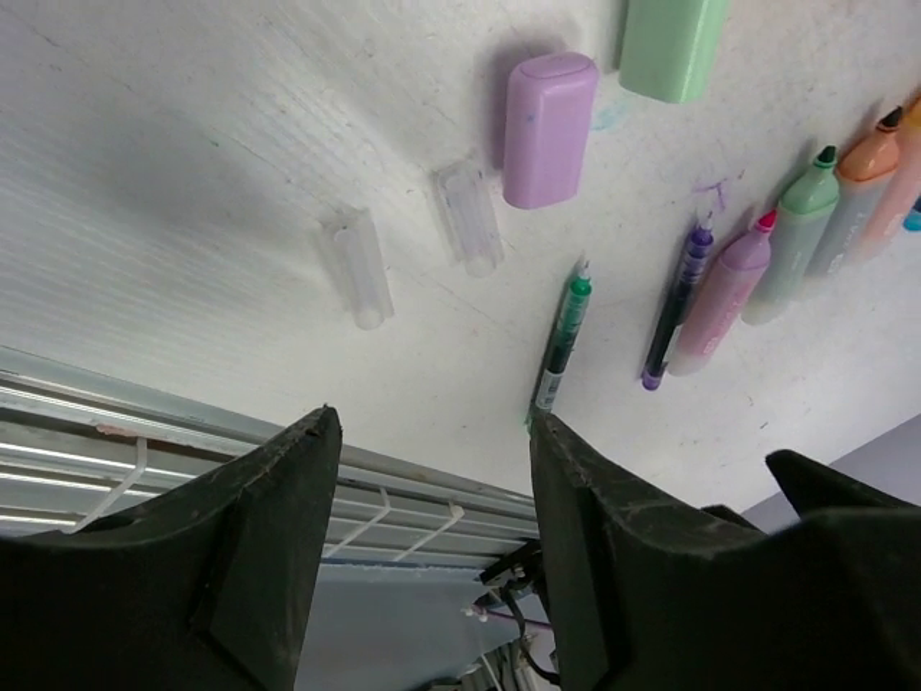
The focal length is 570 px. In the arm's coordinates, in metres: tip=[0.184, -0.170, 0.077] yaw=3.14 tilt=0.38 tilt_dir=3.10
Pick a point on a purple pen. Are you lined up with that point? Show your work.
Purple pen: at (698, 245)
Spot straight below the gripper: (365, 265)
Error right in the image ≈ 0.134 m
Error up in the image ≈ -0.027 m (as if seen from straight overhead; perspective puts the point's pixel above the landing spot)
Image right, in the arm's axes = (cos(yaw), sin(yaw)) = (cos(3.14), sin(3.14)) = (-1.000, 0.002)
Image up, in the arm's axes = (-sin(yaw), cos(yaw)) = (-0.002, -1.000)
Move = error right * image right + error up * image up = 0.134 * (-1.000, 0.002) + (-0.027) * (-0.002, -1.000) = (-0.134, 0.027) m
Target = tip + move = (0.184, -0.170) + (-0.134, 0.027) = (0.050, -0.143) m
Length of the move = sqrt((-0.134)^2 + 0.027^2) = 0.137 m
Lined up (within 0.02 m)? 0.137 >= 0.02, so no
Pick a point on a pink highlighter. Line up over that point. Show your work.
Pink highlighter: at (551, 87)
Spot straight below the gripper: (365, 265)
Error right in the image ≈ 0.050 m
Error up in the image ≈ 0.059 m
Image right, in the arm's axes = (cos(yaw), sin(yaw)) = (cos(3.14), sin(3.14)) = (-1.000, 0.002)
Image up, in the arm's axes = (-sin(yaw), cos(yaw)) = (-0.002, -1.000)
Move = error right * image right + error up * image up = 0.050 * (-1.000, 0.002) + 0.059 * (-0.002, -1.000) = (-0.050, -0.059) m
Target = tip + move = (0.184, -0.170) + (-0.050, -0.059) = (0.134, -0.229) m
Length of the move = sqrt((-0.050)^2 + (-0.059)^2) = 0.077 m
Lined up to begin with (within 0.02 m)? 0.077 >= 0.02, so no
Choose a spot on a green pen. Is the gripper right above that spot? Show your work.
Green pen: at (573, 308)
Spot straight below the gripper: (365, 265)
Error right in the image ≈ 0.080 m
Error up in the image ≈ -0.044 m
Image right, in the arm's axes = (cos(yaw), sin(yaw)) = (cos(3.14), sin(3.14)) = (-1.000, 0.002)
Image up, in the arm's axes = (-sin(yaw), cos(yaw)) = (-0.002, -1.000)
Move = error right * image right + error up * image up = 0.080 * (-1.000, 0.002) + (-0.044) * (-0.002, -1.000) = (-0.080, 0.044) m
Target = tip + move = (0.184, -0.170) + (-0.080, 0.044) = (0.104, -0.126) m
Length of the move = sqrt((-0.080)^2 + 0.044^2) = 0.091 m
Lined up (within 0.02 m)? 0.091 >= 0.02, so no
